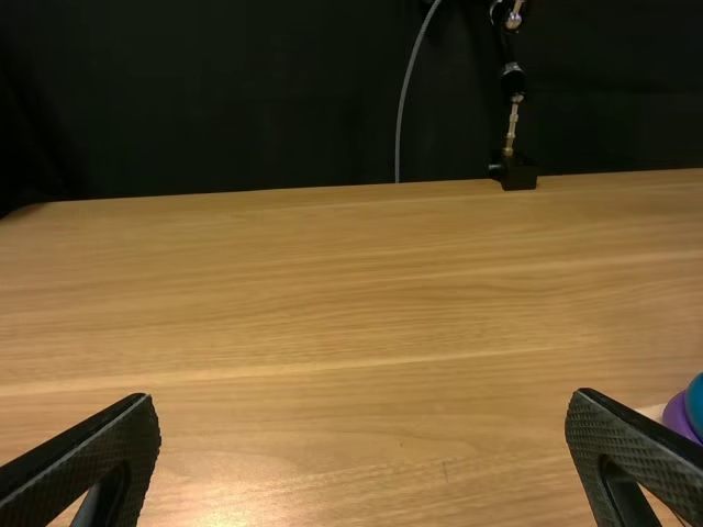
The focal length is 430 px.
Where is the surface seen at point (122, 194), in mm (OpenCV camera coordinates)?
(-374, -107, 686)

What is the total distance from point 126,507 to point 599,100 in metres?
0.80

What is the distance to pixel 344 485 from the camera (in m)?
0.23

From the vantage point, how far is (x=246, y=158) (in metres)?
0.67

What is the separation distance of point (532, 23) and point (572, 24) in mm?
61

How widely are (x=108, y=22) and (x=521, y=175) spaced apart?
58.7cm

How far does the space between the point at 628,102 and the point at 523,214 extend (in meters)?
0.35

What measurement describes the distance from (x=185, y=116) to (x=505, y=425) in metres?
0.60

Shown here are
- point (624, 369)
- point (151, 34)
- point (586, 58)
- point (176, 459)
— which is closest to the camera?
point (176, 459)

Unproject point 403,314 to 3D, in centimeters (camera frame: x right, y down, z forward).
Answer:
(4.0, 4.4, 35.9)

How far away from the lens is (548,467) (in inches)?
9.38

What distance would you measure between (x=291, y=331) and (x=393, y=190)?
30.9 cm

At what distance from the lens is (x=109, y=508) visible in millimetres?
65

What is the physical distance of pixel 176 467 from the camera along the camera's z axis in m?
0.24

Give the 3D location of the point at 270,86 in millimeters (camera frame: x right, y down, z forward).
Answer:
(-122, -254, 621)

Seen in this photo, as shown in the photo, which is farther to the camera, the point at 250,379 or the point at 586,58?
the point at 586,58

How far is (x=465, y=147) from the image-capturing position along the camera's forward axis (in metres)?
0.69

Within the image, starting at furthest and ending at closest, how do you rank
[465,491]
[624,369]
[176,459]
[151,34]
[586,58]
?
[586,58], [151,34], [624,369], [176,459], [465,491]

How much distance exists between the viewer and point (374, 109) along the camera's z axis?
648 mm

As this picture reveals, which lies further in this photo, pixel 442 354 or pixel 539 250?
pixel 539 250

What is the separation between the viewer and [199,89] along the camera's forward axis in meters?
0.61

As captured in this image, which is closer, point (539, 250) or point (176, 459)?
point (176, 459)

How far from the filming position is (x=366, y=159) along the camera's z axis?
68.7cm
